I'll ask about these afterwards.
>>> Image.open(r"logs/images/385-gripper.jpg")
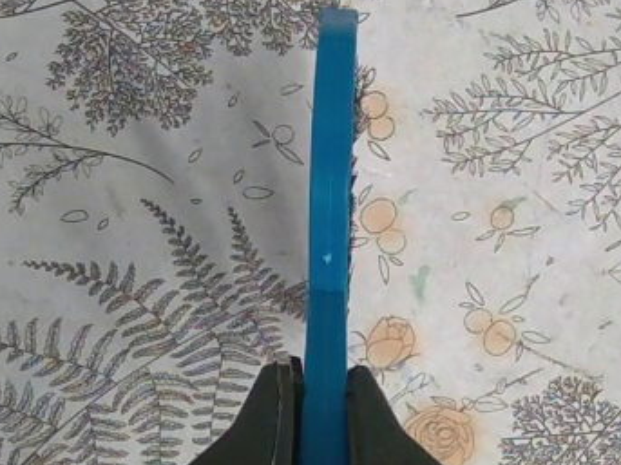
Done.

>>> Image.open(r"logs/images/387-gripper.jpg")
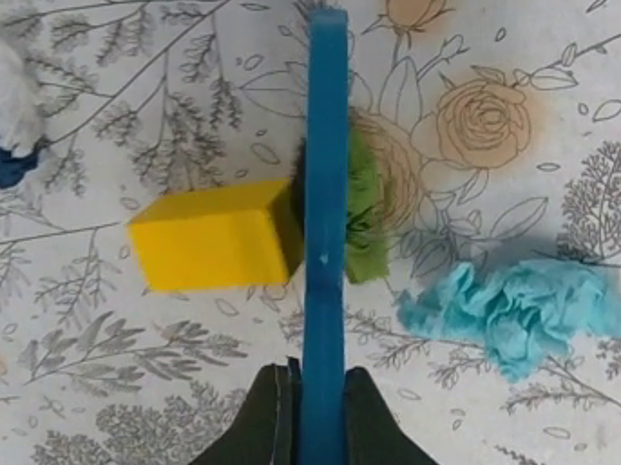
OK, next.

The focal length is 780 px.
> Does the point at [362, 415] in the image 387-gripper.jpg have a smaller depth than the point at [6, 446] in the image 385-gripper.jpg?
yes
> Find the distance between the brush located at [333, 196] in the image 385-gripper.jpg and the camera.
13.6 cm
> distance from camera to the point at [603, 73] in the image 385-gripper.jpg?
26.7 cm
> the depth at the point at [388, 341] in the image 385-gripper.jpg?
26.8 cm
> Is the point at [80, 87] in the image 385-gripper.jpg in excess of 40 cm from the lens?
no
